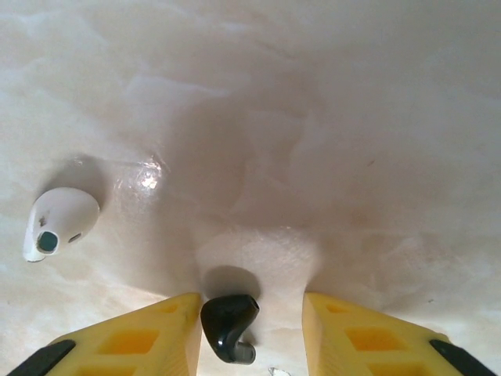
Query: From the wrist camera's view, if the gripper slides right, is it moving away from or toward the white earbud at (59, 222)?
Result: away from
Query: Suppose something hits the white earbud at (59, 222) on the side next to the black earbud at (228, 324). Does the white earbud at (59, 222) move left or right in the image?
Result: left
Query: With y measured downward from the top of the image, whose center has the lower y number, the black earbud at (228, 324) or the white earbud at (59, 222)?
Result: the white earbud
